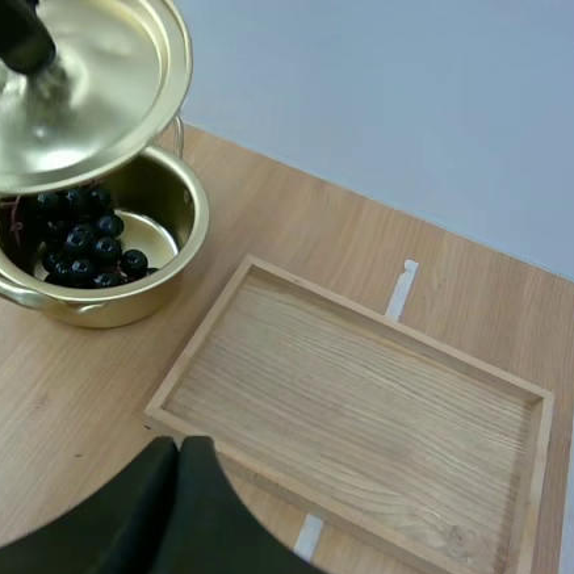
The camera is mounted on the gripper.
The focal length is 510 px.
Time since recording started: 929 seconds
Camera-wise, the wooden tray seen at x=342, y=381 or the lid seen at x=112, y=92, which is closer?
lid
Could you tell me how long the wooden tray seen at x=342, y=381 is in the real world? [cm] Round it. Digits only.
26
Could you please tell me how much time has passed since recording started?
929 seconds
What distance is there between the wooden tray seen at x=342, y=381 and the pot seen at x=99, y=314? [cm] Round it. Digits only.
19
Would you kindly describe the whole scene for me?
A gold-coloured metal pot holding dark grapes sits on a wood-grain surface, with its matching lid raised above it. A rectangular wooden tray with nothing in it lies nearby, and a plain pale grey-blue area fills the background. Part of a black gripper shows at the bottom edge.
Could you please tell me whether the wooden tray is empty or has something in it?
The wooden tray is empty.
